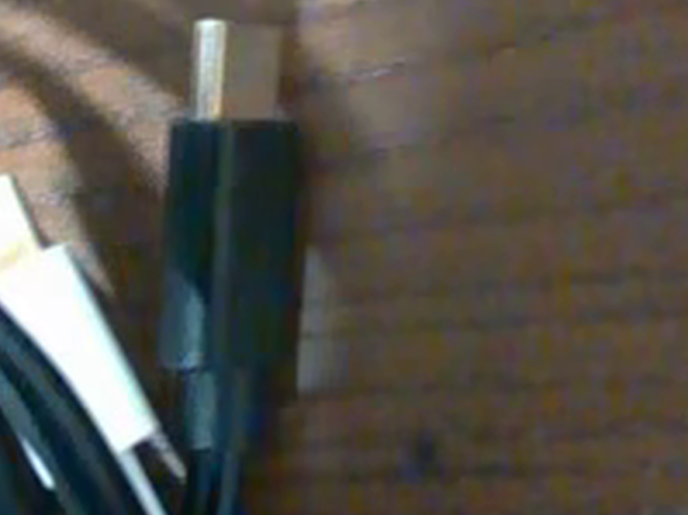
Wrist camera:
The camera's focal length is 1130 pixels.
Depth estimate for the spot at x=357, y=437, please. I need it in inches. 3.5
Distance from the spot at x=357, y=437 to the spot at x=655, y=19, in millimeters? 36
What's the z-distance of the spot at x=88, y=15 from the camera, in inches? 3.6
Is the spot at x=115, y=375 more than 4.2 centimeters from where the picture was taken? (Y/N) Y
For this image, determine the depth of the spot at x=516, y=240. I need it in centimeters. 8.3
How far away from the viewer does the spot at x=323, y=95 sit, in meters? 0.086
